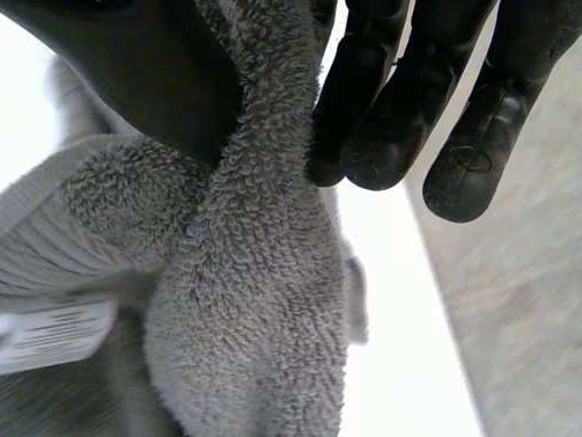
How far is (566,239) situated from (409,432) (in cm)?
32.1

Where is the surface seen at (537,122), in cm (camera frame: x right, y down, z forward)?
(34.7, -13.5, 62.1)

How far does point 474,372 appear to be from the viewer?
599mm

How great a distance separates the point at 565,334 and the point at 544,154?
0.786 ft

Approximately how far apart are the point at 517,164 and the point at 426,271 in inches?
7.88

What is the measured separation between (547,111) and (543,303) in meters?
0.264

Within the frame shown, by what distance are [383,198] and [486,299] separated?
0.199 metres

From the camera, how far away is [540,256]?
577 mm

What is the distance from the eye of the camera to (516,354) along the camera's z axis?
22.40 inches

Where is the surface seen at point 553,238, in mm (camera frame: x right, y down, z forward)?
(342, 26, 572)

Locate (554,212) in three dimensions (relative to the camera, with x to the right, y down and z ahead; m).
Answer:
(0.347, -0.008, 0.578)

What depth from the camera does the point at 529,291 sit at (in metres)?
0.577

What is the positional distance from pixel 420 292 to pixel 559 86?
34.6 cm

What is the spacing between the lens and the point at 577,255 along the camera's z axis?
54.7 cm

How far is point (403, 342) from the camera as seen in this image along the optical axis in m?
0.513

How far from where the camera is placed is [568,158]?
0.581 metres

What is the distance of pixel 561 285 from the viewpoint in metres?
0.551

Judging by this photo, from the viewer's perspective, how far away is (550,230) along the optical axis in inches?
22.69
